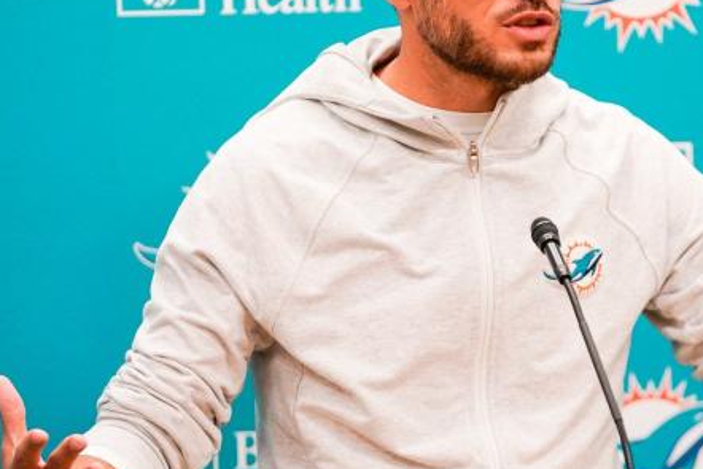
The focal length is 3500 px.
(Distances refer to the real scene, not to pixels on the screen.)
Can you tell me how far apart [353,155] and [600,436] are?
1.78 feet

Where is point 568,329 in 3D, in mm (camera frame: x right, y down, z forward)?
(312, 137, 5018)

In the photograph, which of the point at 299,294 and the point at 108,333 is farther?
the point at 108,333

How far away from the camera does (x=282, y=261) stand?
4.92 meters

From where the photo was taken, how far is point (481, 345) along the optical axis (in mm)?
4910

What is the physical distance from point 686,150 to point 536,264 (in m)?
1.12

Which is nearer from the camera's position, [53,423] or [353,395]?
[353,395]

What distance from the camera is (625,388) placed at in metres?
6.03

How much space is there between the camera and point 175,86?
581 centimetres

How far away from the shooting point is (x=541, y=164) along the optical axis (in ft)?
16.8

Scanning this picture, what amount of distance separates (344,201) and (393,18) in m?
1.04

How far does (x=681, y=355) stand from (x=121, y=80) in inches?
41.4

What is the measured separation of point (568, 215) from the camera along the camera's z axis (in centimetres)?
508

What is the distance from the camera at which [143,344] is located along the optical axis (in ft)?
15.9

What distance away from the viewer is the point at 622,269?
5147 millimetres

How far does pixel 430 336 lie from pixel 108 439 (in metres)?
0.54

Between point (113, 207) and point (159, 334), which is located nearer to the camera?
point (159, 334)

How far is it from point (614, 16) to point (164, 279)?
1.36 m

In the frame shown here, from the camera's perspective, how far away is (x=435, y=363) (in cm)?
490

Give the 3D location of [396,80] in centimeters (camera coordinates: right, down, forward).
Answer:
(7, -23, 525)

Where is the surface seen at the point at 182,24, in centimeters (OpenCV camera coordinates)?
(-28, -35, 581)
